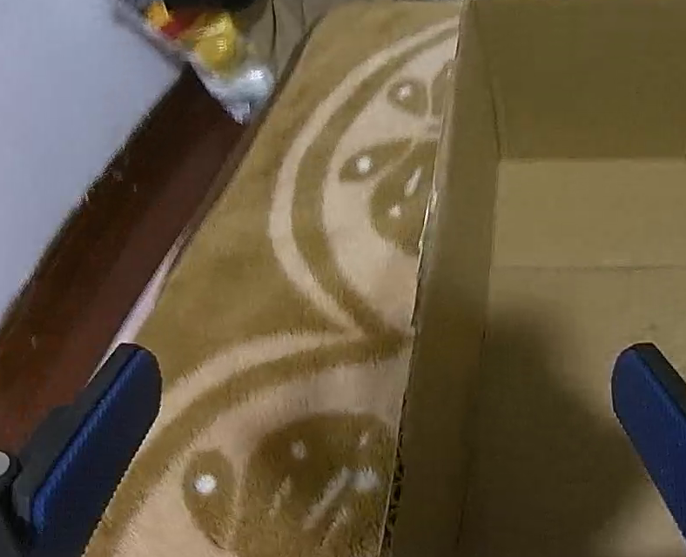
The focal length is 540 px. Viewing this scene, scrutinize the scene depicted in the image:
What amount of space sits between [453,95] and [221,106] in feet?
3.740

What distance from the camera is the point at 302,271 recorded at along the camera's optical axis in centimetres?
31.0

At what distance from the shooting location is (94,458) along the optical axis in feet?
0.266

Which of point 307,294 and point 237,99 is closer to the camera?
point 307,294

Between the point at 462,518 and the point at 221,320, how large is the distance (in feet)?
0.578

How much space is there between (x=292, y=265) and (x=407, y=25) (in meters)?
0.247

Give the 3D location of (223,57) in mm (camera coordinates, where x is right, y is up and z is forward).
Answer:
(-239, 420, 960)

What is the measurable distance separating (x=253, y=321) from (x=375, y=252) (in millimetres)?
79

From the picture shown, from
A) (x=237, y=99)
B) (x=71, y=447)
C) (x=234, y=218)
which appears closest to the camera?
(x=71, y=447)

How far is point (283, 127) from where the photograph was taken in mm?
399

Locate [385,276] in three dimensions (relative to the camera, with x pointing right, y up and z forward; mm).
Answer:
(23, 1, 291)

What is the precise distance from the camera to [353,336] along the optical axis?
0.279 m

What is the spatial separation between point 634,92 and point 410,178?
0.475 ft

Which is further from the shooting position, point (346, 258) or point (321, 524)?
point (346, 258)

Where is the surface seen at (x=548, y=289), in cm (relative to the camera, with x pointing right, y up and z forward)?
(9.5, -0.7, 23.8)

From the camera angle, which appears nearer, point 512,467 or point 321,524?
point 512,467

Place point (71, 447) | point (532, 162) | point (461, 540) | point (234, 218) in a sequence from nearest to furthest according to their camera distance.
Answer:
point (71, 447) < point (461, 540) < point (532, 162) < point (234, 218)

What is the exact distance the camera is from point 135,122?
41.97 inches

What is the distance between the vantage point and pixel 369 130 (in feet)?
1.180

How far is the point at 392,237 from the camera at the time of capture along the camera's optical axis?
30.3 centimetres

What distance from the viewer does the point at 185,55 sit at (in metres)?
0.972

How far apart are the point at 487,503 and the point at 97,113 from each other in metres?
1.036

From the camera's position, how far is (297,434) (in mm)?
260
